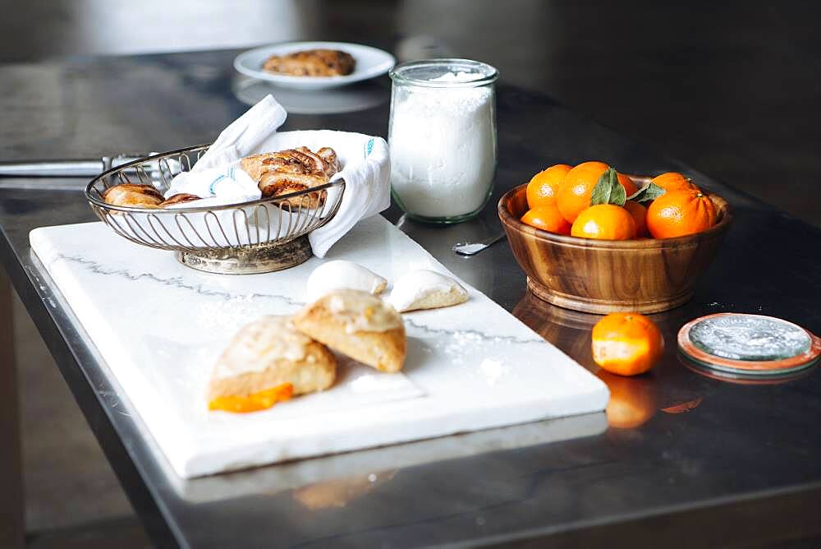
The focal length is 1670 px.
max dimension of the glass jar: 15 cm
closest between the wooden bowl of mandarin oranges at (613,237) and the white plate: The wooden bowl of mandarin oranges
the wooden bowl at (610,263) vs the white cloth napkin at (266,138) closest: The wooden bowl
camera range to the silver footed basket at (216,223): 131 cm
the glass jar measured width: 10 cm
true width of the wooden bowl at (610,263): 15 cm
